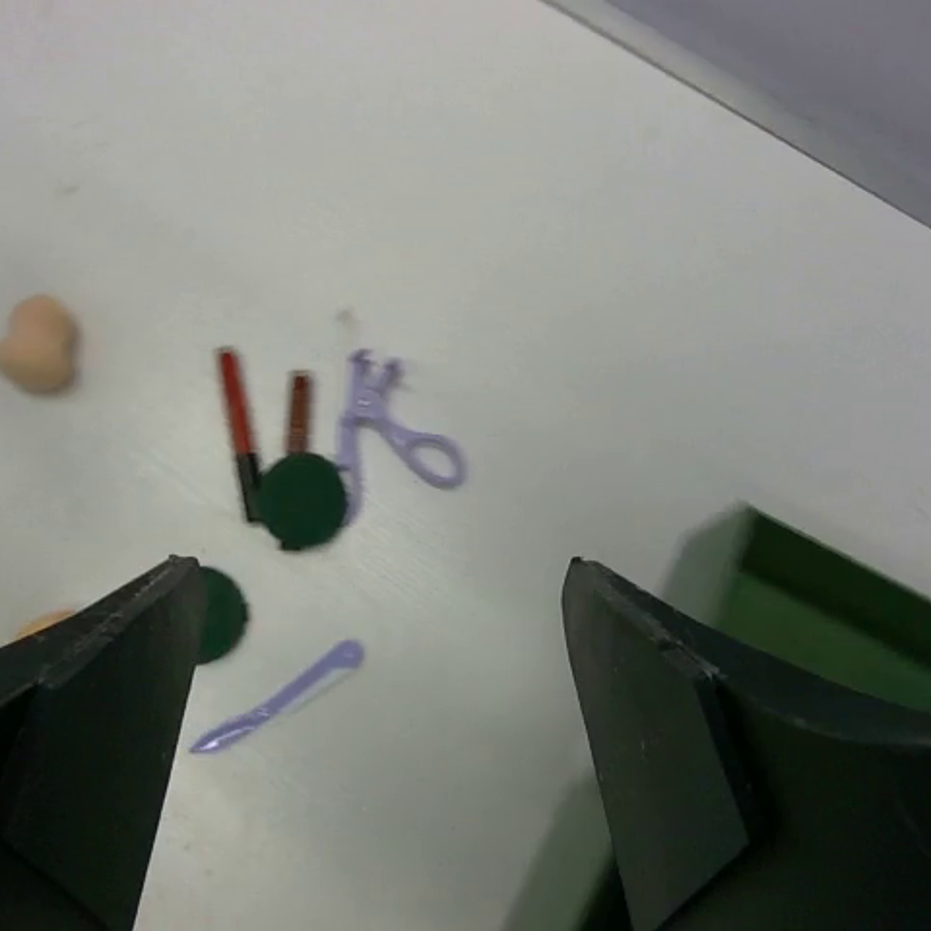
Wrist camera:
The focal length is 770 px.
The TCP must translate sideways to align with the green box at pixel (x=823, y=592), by 155 mm right.
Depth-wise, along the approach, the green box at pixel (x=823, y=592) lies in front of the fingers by 59 mm.
